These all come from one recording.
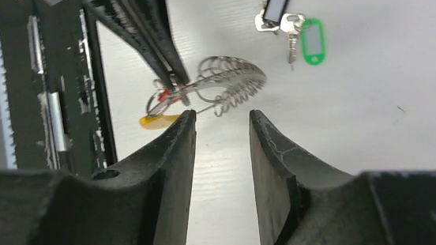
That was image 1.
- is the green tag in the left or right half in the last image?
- right
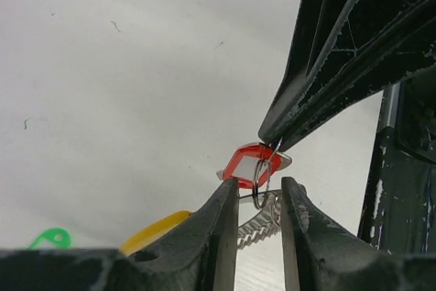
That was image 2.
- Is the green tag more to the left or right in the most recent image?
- left
